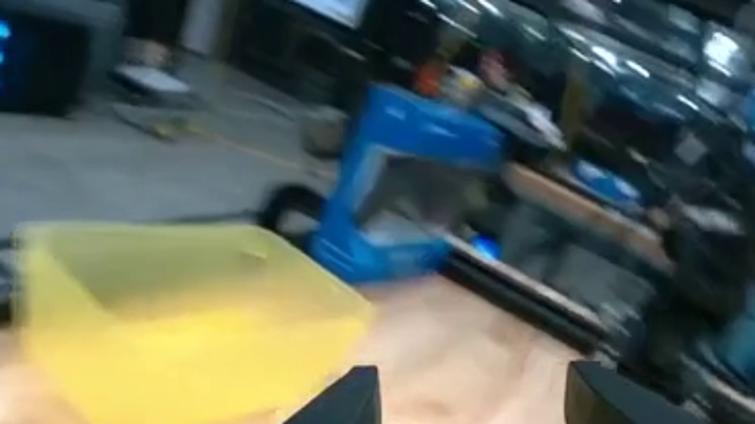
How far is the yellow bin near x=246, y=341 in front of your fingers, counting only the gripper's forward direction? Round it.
About 22 cm.
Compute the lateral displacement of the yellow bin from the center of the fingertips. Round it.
Left: 10 cm.
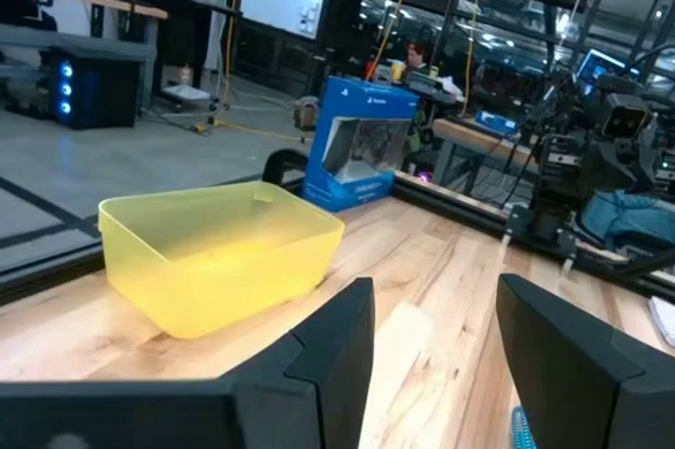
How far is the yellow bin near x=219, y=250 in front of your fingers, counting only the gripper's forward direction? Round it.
About 31 cm.
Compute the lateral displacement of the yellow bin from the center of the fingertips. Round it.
Left: 19 cm.
